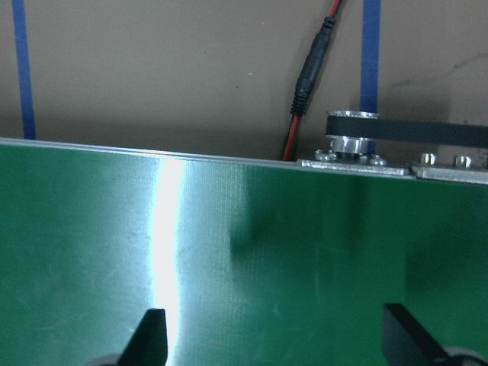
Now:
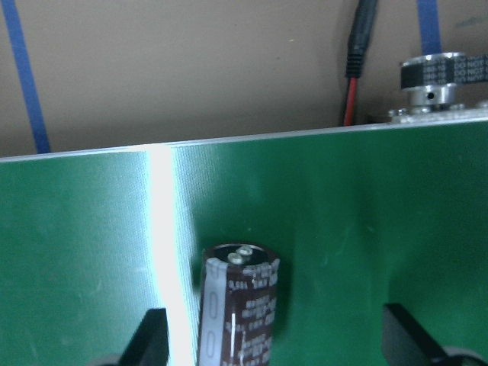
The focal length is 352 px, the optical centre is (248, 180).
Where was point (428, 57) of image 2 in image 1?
[348, 113]
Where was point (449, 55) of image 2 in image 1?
[364, 114]
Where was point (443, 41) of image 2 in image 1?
[379, 96]
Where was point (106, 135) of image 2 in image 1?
[83, 128]
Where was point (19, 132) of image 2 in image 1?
[11, 113]
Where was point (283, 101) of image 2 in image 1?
[236, 124]
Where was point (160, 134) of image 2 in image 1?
[129, 135]
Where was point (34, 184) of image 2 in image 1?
[6, 164]
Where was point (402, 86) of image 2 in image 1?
[326, 133]
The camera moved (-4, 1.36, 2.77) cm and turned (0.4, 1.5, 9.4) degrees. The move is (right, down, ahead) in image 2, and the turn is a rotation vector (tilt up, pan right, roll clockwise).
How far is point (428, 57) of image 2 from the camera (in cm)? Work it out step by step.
In image 1: (348, 113)
Lens distortion: small
With the camera's turn undone = (348, 113) rotated by (-0.4, -1.5, -9.4) degrees = (326, 101)
Shift in x = 326 - 428 = -102 px
Pixels from centre = 326 - 248 = 78 px
Depth = (focal length * move right - pixels from centre * move ahead) / shift = (352 * (-4) - 78 * 2.77) / (-102) = (-1408 - 216.06) / (-102) = -1624.06 / (-102) = 15.9 cm
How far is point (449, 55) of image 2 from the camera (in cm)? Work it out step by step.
In image 1: (364, 114)
Lens distortion: small
With the camera's turn undone = (364, 114) rotated by (-0.4, -1.5, -9.4) degrees = (342, 100)
Shift in x = 342 - 449 = -107 px
Pixels from centre = 342 - 248 = 94 px
Depth = (focal length * move right - pixels from centre * move ahead) / shift = (352 * (-4) - 94 * 2.77) / (-107) = (-1408 - 260.38) / (-107) = -1668.38 / (-107) = 15.6 cm
